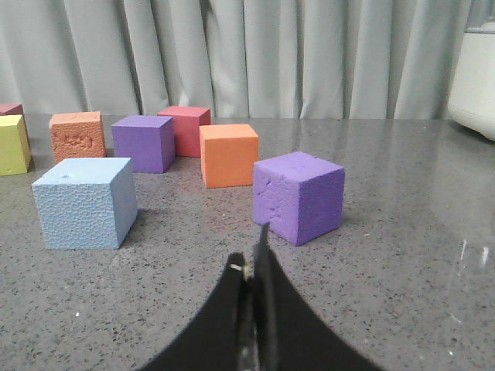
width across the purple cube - 7.8 cm
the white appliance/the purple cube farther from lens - The white appliance
